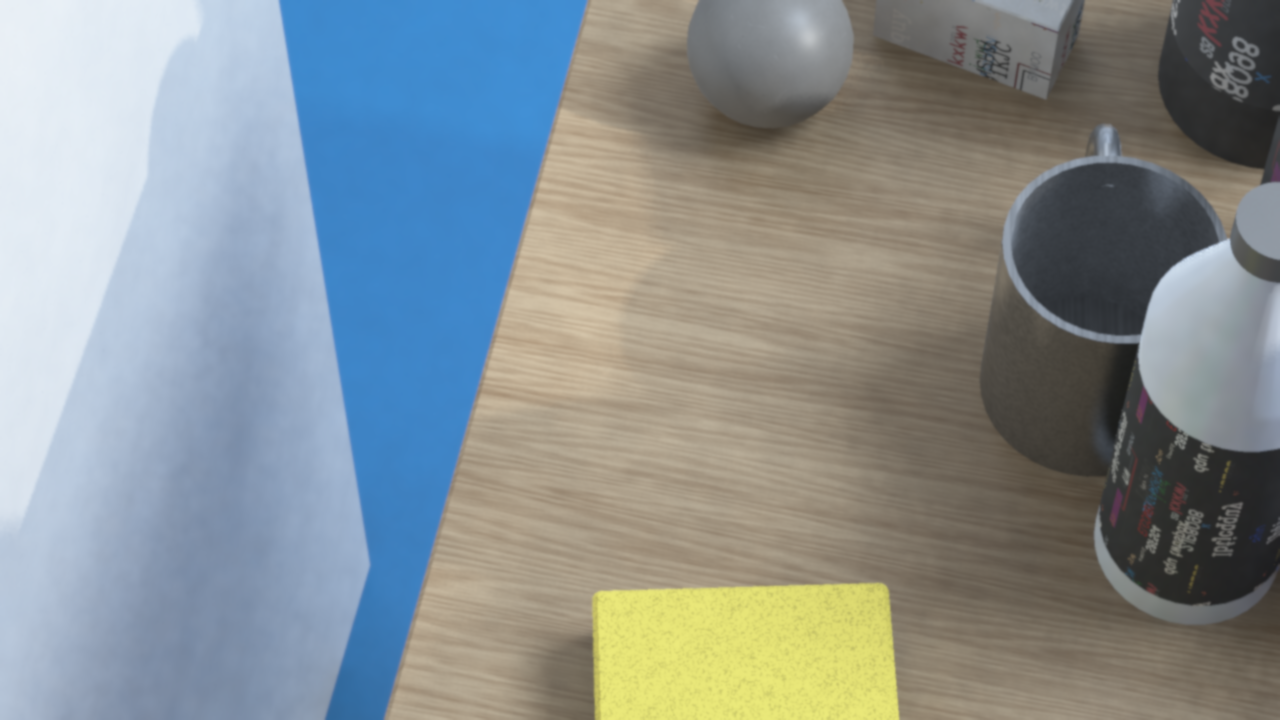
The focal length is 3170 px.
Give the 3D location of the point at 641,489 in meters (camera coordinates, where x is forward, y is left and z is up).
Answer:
(1.198, -0.001, -0.049)

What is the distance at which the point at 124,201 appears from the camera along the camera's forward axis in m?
1.402

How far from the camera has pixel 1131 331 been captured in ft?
4.034

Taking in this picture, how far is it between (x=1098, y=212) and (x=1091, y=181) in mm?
21

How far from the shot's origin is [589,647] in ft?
3.816

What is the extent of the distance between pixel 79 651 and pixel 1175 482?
0.584 m

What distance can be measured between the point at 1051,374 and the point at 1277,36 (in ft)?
0.548

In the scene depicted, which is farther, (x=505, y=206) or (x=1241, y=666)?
(x=505, y=206)

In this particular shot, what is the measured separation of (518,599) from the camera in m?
1.174

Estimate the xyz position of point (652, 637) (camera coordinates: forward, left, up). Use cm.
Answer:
(112.8, -0.4, -9.9)

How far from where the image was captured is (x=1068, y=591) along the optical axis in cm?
117.5

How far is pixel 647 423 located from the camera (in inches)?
47.77

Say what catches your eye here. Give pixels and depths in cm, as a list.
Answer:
- mug (1090, 280): 122.7 cm

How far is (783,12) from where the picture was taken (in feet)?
4.051

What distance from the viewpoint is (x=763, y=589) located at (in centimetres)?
113.8

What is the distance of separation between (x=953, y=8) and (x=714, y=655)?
0.996ft

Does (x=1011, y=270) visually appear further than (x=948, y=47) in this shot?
No

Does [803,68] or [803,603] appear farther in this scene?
[803,68]
